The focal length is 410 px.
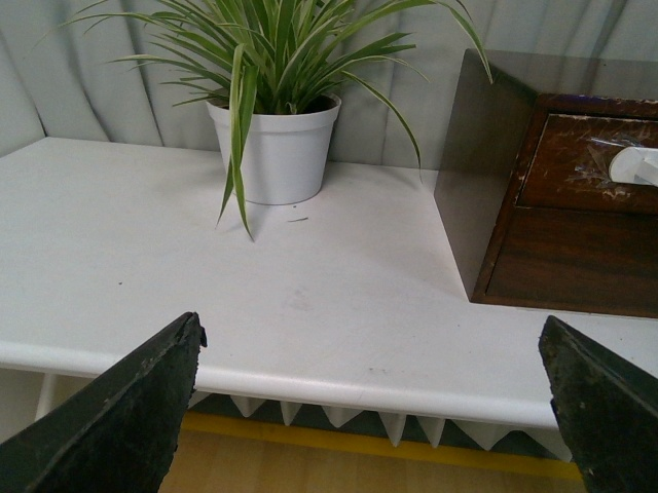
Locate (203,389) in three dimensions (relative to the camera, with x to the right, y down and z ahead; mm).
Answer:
(-103, 112, 334)

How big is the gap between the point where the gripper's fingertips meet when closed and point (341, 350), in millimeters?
262

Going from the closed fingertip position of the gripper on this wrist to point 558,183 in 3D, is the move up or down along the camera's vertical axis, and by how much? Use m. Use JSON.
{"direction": "up", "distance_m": 0.075}

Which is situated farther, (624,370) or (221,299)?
(221,299)

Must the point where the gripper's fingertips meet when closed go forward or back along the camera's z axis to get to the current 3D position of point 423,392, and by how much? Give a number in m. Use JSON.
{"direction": "forward", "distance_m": 0.222}

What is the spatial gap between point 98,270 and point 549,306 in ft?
1.53

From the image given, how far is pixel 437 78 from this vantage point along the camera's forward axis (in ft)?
2.01

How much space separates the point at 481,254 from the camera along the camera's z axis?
0.39 meters

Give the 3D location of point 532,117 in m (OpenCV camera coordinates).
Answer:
(0.156, -0.103, 0.312)

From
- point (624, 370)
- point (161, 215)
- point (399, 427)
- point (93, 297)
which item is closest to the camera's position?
point (624, 370)

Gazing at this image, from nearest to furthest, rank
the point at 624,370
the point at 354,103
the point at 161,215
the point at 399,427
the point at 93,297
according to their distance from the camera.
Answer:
the point at 624,370 < the point at 93,297 < the point at 161,215 < the point at 354,103 < the point at 399,427

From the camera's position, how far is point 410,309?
15.95 inches

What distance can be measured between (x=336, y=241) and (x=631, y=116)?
0.31 metres

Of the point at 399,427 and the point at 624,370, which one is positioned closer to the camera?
the point at 624,370

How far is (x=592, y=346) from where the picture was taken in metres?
0.09

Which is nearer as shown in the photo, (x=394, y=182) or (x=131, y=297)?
(x=131, y=297)

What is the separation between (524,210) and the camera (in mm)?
349

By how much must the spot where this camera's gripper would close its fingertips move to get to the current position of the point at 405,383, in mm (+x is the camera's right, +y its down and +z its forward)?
(52, 87, 228)

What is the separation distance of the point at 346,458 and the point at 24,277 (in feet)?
2.77

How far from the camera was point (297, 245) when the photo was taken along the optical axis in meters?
0.49

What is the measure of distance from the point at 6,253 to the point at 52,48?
1.278ft

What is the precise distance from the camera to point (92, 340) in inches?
13.78

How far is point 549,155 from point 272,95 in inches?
13.21

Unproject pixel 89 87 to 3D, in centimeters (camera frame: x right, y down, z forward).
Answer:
(-39.7, -27.4, 67.6)

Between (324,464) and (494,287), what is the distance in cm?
78.2

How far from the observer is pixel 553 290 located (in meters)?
0.40

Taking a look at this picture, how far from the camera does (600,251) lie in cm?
36.9
